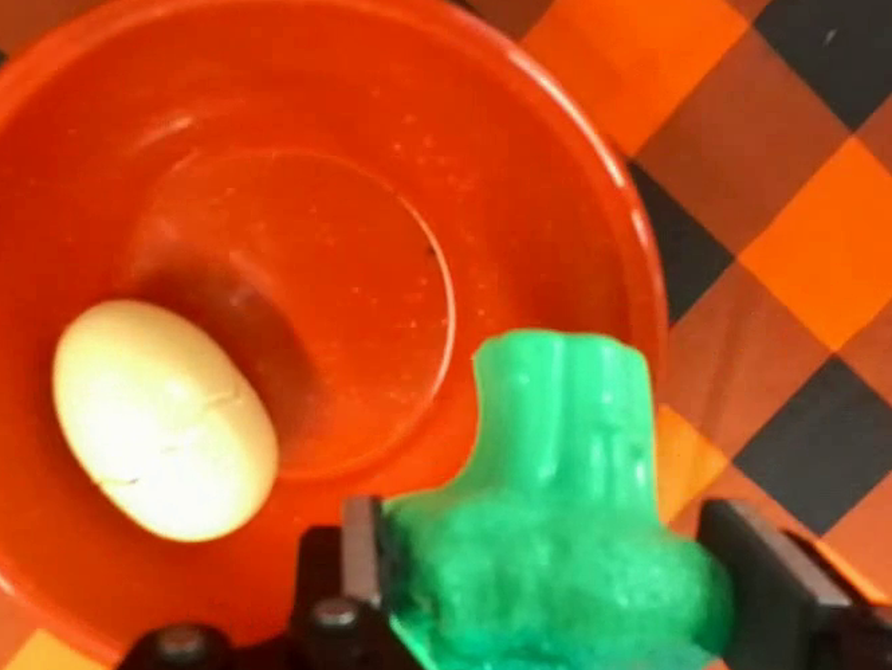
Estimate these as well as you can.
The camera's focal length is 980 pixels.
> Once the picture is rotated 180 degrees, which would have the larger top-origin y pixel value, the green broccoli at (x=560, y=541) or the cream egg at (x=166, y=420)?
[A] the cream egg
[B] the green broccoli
A
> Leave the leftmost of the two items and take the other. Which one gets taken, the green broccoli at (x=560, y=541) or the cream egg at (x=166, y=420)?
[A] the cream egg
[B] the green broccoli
B
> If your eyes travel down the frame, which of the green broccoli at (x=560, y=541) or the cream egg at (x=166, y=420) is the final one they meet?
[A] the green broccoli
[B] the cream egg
A
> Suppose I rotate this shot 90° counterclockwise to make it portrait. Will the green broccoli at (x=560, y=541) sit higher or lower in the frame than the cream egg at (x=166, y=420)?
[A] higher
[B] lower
A
